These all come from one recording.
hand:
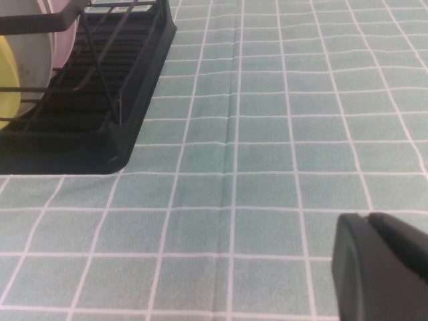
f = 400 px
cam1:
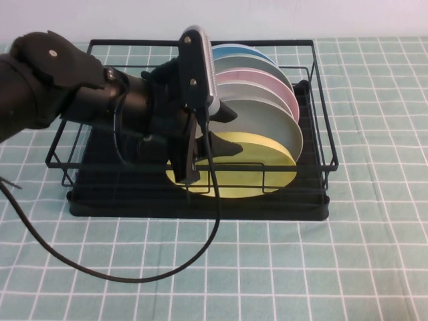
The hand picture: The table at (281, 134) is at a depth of 36.0 centimetres.
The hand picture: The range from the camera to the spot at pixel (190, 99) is 41.7 centimetres.
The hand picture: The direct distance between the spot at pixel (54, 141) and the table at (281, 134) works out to 19.1 centimetres.
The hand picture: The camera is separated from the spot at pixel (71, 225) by 29.9 centimetres.
